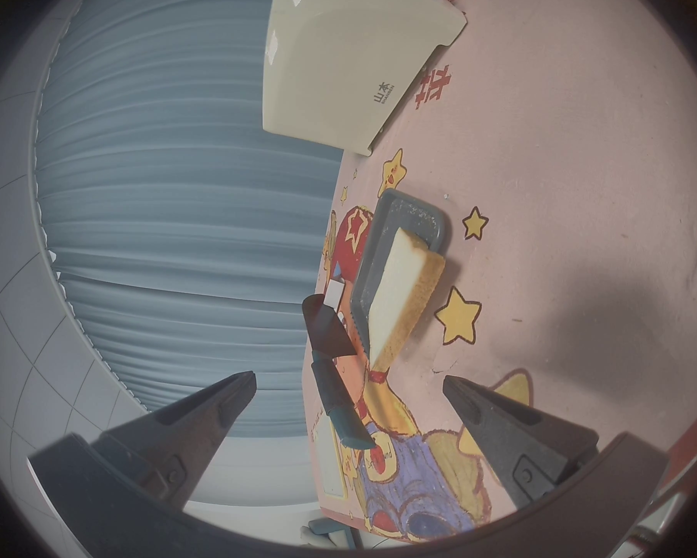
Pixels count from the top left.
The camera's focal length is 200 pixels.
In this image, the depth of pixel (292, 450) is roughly 268 centimeters.
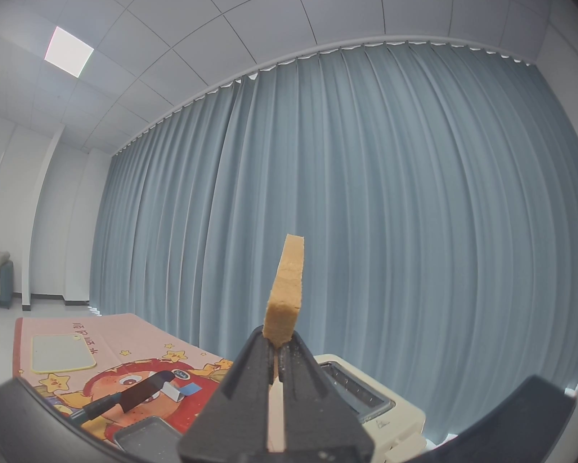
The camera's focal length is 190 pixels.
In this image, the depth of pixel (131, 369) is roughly 33 centimeters.
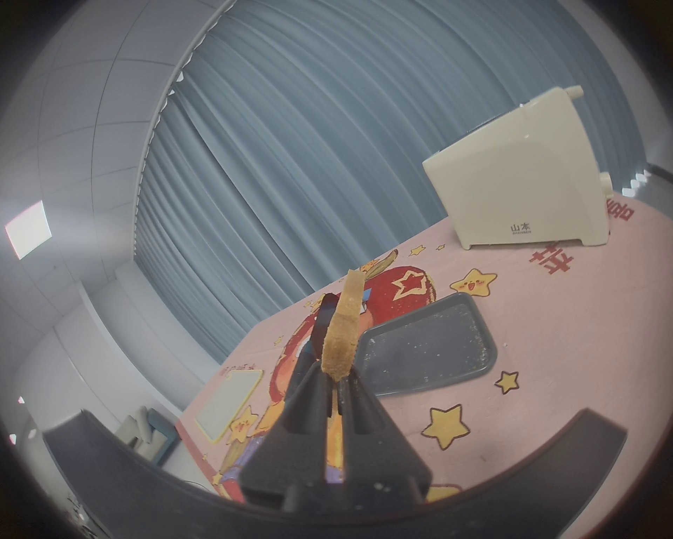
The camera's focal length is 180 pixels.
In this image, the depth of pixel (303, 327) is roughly 46 centimeters.
